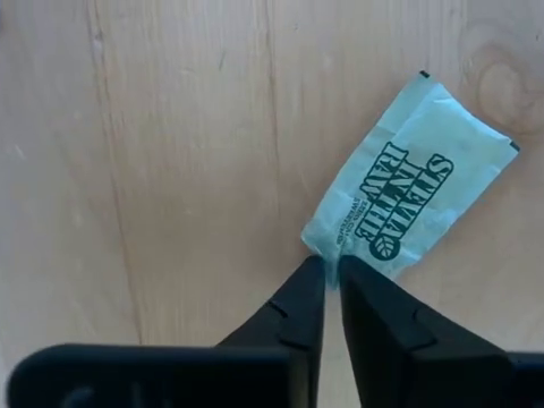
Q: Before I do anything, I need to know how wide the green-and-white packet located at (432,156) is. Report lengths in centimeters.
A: 3 cm
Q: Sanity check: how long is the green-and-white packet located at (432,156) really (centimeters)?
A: 5 cm
